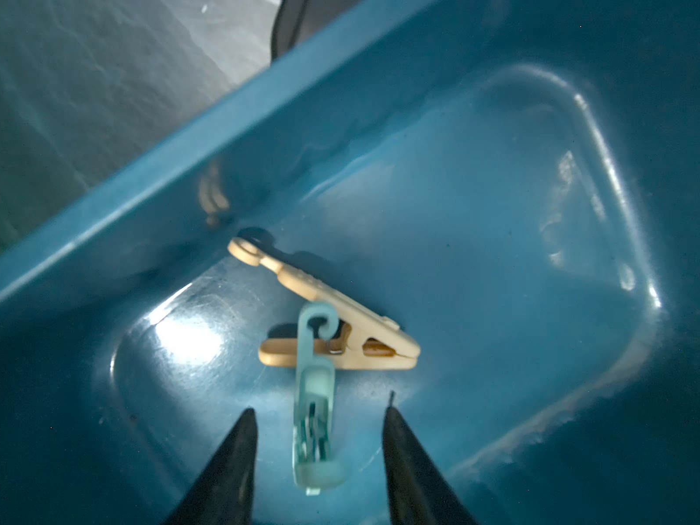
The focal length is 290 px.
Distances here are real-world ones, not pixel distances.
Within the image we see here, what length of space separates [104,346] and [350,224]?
0.344ft

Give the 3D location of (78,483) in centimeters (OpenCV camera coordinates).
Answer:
(-9.4, 7.1, 9.4)

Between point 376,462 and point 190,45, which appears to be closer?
point 190,45

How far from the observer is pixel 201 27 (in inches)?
3.84

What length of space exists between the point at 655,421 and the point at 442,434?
0.078m

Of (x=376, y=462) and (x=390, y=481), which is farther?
(x=376, y=462)

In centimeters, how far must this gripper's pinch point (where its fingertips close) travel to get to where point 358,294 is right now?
4.6

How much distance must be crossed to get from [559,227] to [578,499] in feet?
0.312

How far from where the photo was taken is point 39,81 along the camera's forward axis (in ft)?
0.299

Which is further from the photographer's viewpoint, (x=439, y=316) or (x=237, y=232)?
(x=439, y=316)

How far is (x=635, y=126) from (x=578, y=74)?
26 mm

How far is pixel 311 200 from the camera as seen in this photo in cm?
11.0

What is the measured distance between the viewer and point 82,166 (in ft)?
0.321

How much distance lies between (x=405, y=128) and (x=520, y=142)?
0.045 metres

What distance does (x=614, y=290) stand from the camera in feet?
0.445

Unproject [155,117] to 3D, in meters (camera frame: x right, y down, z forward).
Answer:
(-0.071, -0.049, 0.100)

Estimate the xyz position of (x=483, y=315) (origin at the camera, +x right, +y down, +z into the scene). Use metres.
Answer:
(0.055, 0.021, 0.130)

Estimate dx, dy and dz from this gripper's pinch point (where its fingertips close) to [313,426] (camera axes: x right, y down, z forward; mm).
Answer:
(-4, 7, 11)

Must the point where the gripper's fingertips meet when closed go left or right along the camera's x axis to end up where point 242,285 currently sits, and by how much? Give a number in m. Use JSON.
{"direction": "left", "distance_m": 0.033}

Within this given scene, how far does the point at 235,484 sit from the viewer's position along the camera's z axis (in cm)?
6.9

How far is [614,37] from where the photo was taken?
9.5cm

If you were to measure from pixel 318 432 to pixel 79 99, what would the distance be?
141mm

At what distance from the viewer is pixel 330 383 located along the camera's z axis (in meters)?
0.109

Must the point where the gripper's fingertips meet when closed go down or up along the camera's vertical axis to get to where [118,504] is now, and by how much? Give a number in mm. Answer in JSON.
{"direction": "down", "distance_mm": 35}

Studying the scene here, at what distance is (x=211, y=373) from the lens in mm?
116
